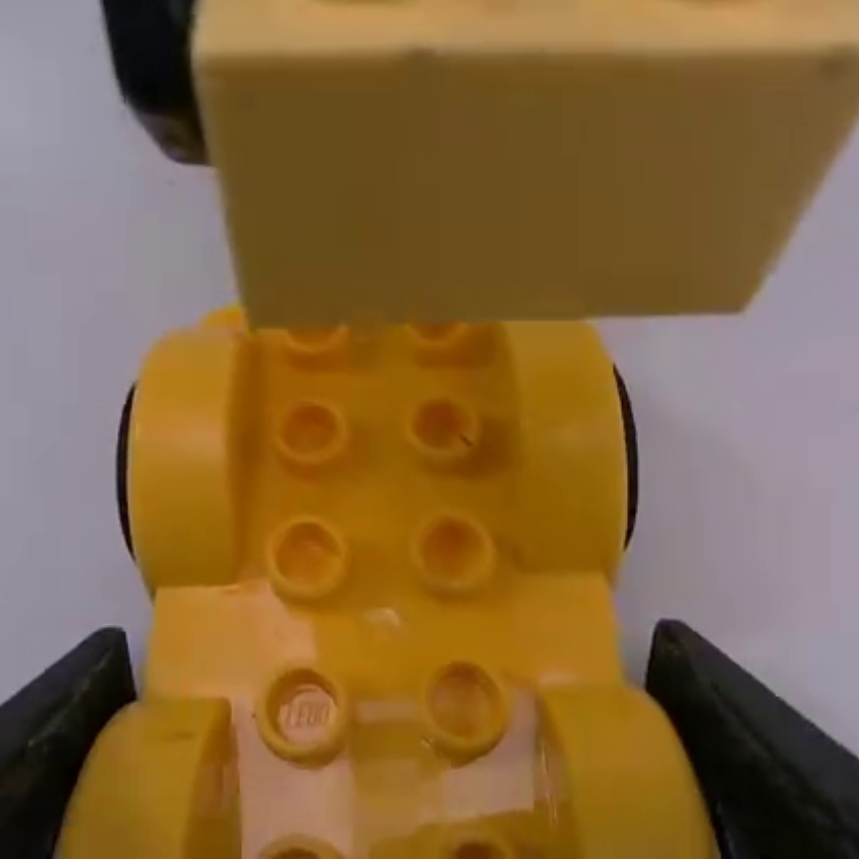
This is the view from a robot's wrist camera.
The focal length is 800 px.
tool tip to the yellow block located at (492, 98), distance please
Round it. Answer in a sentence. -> The separation between the fingertips and the yellow block located at (492, 98) measures 7cm.
